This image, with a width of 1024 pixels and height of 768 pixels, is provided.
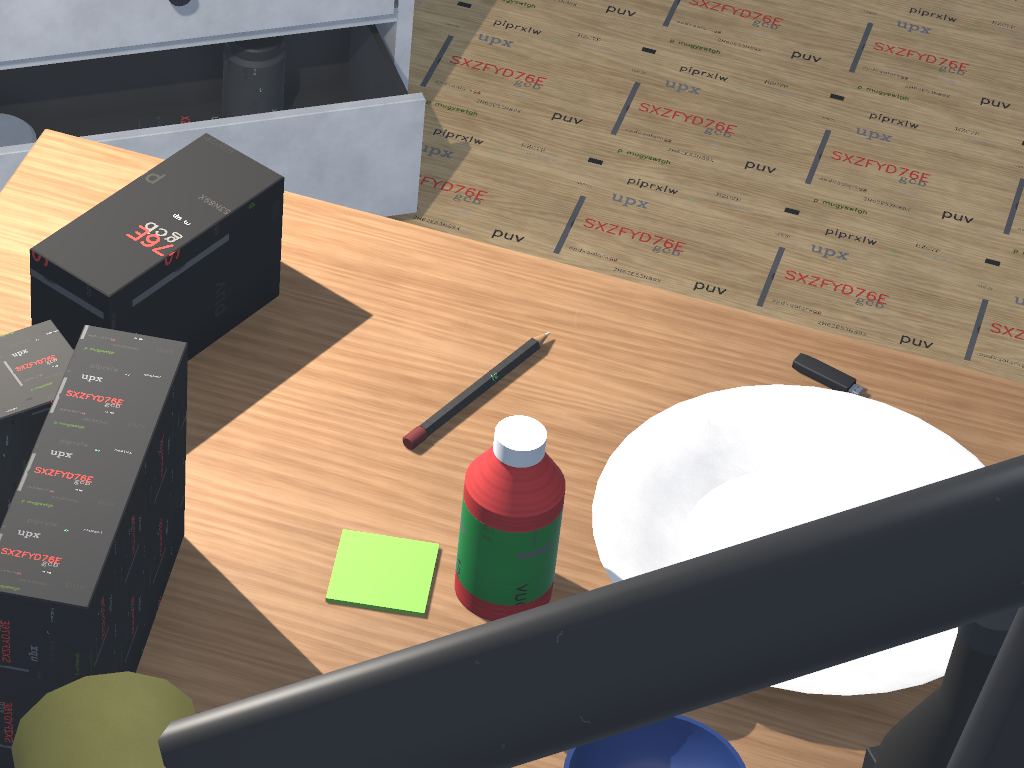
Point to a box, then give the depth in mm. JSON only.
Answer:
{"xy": [168, 251], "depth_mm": 1976}

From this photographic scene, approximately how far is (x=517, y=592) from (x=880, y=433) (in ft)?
0.935

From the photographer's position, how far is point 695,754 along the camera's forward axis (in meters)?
1.822

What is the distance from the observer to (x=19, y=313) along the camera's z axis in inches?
81.62

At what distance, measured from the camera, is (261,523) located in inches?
76.72

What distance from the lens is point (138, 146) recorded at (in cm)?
318.2

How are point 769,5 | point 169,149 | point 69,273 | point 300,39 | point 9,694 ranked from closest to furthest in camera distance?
point 9,694
point 69,273
point 169,149
point 300,39
point 769,5

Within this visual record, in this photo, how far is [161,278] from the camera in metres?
1.978

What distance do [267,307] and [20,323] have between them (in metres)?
0.160

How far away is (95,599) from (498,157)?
1.829m

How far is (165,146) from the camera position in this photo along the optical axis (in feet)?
10.476

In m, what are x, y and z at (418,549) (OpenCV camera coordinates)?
(-0.056, 0.100, 1.939)

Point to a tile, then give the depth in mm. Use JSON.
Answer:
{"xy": [382, 573], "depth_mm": 1921}

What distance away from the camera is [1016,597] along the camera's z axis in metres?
1.143

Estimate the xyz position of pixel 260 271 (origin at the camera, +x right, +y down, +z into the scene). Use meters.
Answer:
(-0.162, -0.073, 2.072)

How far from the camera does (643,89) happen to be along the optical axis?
358.2cm

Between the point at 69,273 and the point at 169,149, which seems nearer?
the point at 69,273

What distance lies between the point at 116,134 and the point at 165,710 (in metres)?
2.074
